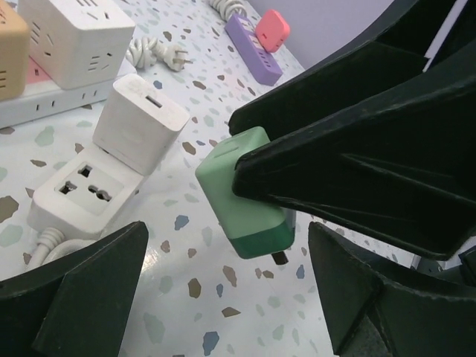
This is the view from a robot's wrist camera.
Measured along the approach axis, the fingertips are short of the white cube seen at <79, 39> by 5.3 inches.
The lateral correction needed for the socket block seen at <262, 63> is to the right.
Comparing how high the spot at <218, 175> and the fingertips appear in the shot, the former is higher.
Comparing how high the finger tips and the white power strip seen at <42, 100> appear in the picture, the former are lower.
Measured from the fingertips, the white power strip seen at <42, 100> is 7.5 inches away.
